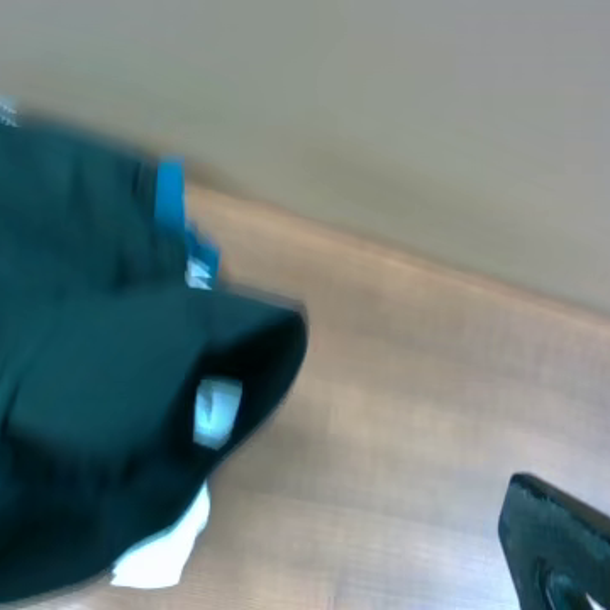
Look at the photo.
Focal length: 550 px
- Does the dark fabric at (4, 341) lie on the left-hand or right-hand side of the gripper?
- Left for the dark fabric at (4, 341).
- Give me the range from the camera to the dark fabric at (4, 341).
- Estimated at 214 mm.
